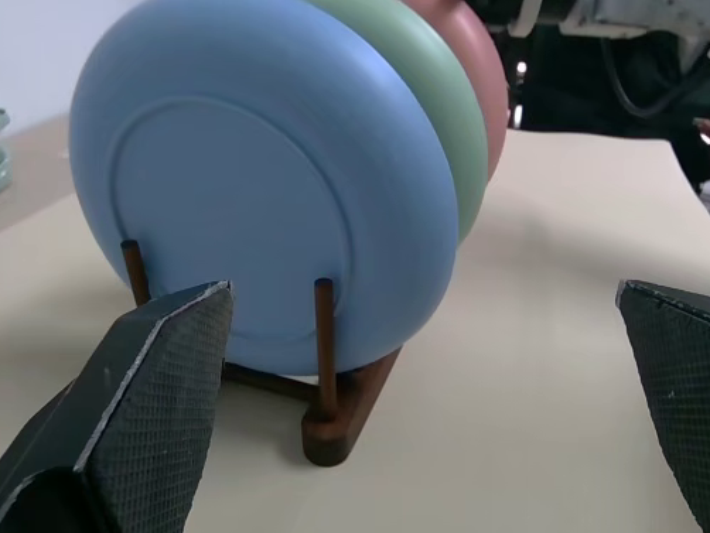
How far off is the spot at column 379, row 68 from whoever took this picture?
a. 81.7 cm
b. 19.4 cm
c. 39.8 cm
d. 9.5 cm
b
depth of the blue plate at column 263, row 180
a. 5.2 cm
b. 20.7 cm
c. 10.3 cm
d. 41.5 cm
b
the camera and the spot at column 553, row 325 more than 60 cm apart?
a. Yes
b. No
b
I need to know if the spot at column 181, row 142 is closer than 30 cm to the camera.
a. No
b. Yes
b
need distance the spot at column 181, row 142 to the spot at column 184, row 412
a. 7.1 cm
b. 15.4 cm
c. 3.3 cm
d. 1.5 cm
b
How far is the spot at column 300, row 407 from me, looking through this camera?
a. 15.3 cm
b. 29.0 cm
b
